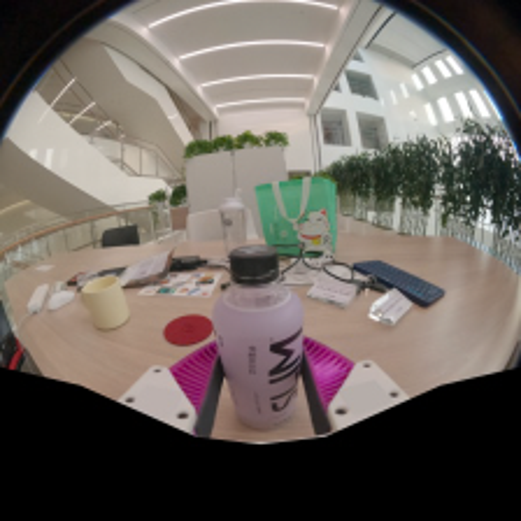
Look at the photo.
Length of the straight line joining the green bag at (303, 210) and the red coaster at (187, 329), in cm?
Approximately 49.8 cm
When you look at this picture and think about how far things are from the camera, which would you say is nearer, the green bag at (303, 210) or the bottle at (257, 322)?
The bottle
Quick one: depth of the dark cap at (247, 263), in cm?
Approximately 9.6 cm
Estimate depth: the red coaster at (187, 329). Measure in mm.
Approximately 320 mm
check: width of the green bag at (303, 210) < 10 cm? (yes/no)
No
